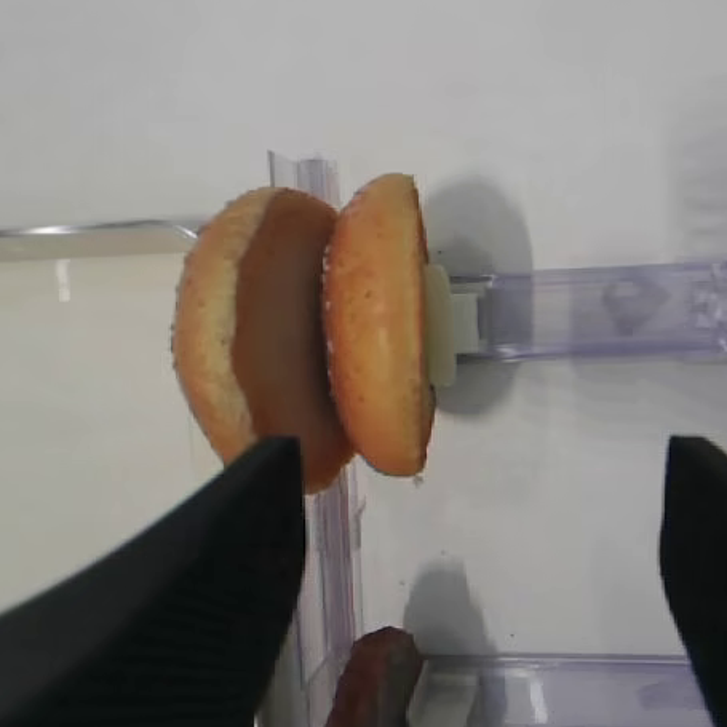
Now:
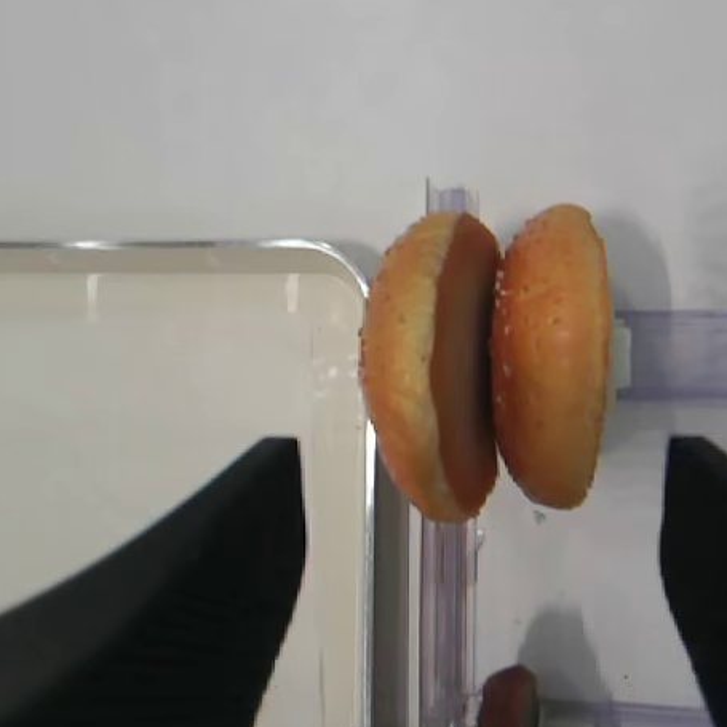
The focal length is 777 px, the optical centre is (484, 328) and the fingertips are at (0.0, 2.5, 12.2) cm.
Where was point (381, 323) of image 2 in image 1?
[184, 308]
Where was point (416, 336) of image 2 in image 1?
[215, 319]
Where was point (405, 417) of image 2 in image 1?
[211, 400]
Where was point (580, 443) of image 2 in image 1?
[401, 413]
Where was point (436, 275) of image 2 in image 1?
[239, 256]
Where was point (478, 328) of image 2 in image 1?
[309, 304]
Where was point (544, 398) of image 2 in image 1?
[362, 372]
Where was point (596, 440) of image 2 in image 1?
[420, 409]
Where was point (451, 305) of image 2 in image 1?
[261, 285]
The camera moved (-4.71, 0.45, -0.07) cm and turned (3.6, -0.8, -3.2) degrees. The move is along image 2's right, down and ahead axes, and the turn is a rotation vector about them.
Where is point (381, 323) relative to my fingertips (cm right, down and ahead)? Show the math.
In image 1: (184, 308)
Lens distortion: small
Corrected for the turn = (184, 308) rotated by (-3.6, 0.8, 3.2) degrees = (197, 340)
Parallax in x = 197 − 381 = -184 px
Pixels from centre = 197 − 484 = -287 px
Depth = (focal length × move right − pixels from centre × move ahead) ÷ parallax = (777 × (-4.71) − (-287) × (-0.07)) ÷ (-184) = (-3659.67 − 20.09) ÷ (-184) = -3679.76 ÷ (-184) = 20.0 cm
Right of the camera = (x − centre x) × depth ÷ focal length = (381 − 484) × 20.0 ÷ 777 = -2.7 cm
Down from the camera = (y − centre y) × depth ÷ focal length = (323 − 328) × 20.0 ÷ 777 = -0.1 cm
From the fingertips = (right, down, depth) − fingertips = (-2.7, -0.1, 20.0) − (0.0, 2.5, 12.2) = (-2.7, -2.6, 7.8) cm
Between the fingers? no
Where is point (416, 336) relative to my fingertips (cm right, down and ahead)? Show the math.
In image 1: (215, 319)
Lens distortion: small
Corrected for the turn = (215, 319) rotated by (-3.6, 0.8, 3.2) degrees = (226, 353)
Parallax in x = 226 − 416 = -190 px
Pixels from centre = 226 − 484 = -258 px
Depth = (focal length × move right − pixels from centre × move ahead) ÷ parallax = (777 × (-4.71) − (-258) × (-0.07)) ÷ (-190) = (-3659.67 − 18.06) ÷ (-190) = -3677.73 ÷ (-190) = 19.4 cm
Right of the camera = (x − centre x) × depth ÷ focal length = (416 − 484) × 19.4 ÷ 777 = -1.7 cm
Down from the camera = (y − centre y) × depth ÷ focal length = (336 − 328) × 19.4 ÷ 777 = 0.2 cm
From the fingertips = (right, down, depth) − fingertips = (-1.7, 0.2, 19.4) − (0.0, 2.5, 12.2) = (-1.7, -2.3, 7.2) cm
Between the fingers? no
